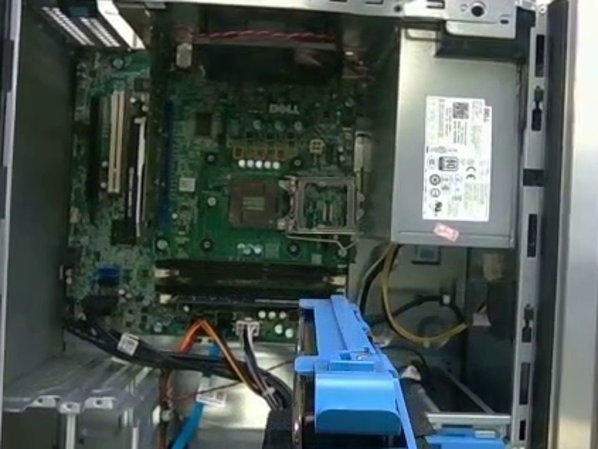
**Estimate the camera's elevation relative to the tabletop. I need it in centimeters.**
51.1

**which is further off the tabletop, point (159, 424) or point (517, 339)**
point (517, 339)

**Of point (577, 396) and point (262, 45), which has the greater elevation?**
point (262, 45)

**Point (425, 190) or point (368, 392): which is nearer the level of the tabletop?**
point (425, 190)

